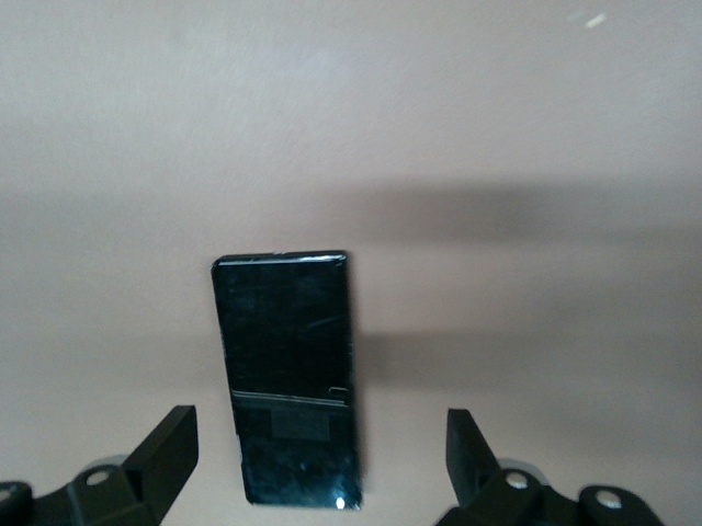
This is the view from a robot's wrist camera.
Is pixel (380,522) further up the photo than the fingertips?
no
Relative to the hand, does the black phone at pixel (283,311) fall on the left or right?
left
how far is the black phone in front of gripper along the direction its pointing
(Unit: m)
0.07 meters
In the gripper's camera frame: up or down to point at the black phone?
up
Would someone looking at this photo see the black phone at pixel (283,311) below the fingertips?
no
